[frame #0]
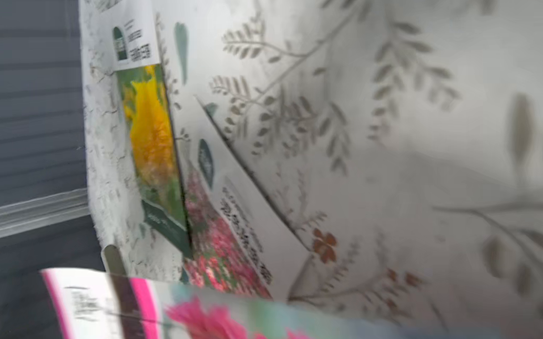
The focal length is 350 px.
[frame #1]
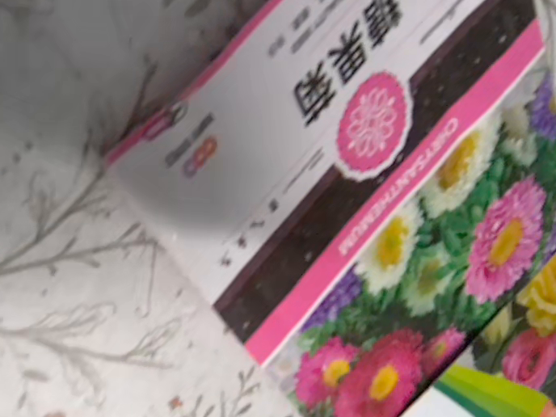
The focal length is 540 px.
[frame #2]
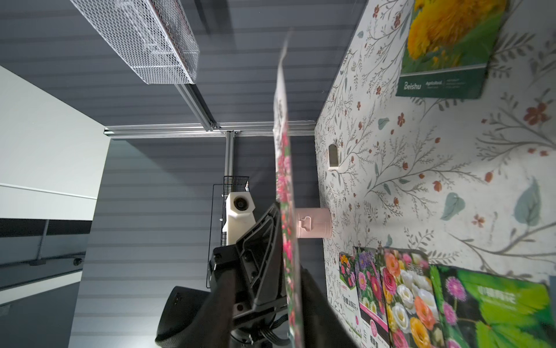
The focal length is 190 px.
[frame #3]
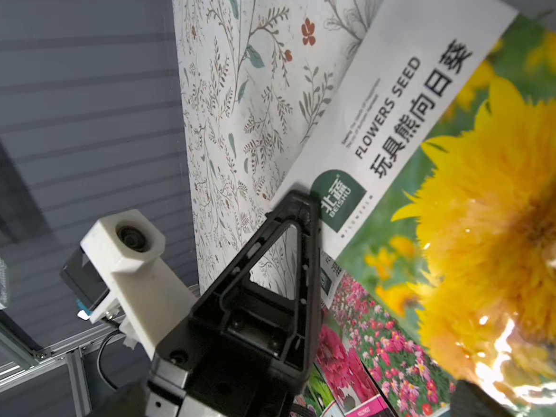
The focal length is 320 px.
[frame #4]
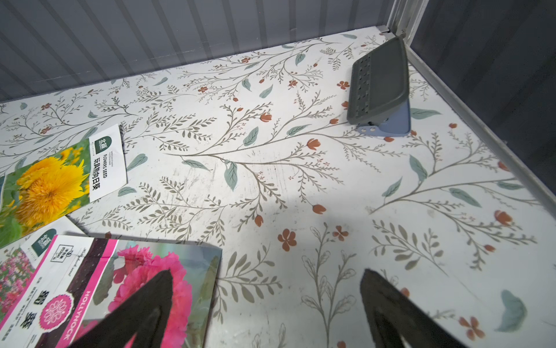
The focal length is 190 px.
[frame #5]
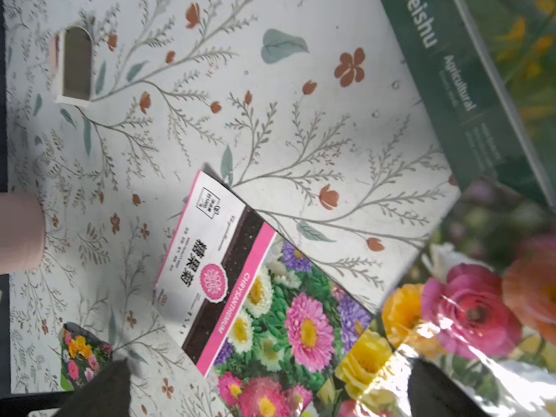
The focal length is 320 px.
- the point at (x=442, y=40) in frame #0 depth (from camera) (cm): 8.0
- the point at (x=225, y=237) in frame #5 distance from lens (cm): 20.9
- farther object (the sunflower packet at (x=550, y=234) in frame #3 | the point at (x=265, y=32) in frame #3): point at (x=265, y=32) in frame #3
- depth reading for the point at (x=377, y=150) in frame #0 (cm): 10.1
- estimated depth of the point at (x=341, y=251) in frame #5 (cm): 16.4
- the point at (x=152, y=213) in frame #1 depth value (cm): 11.2
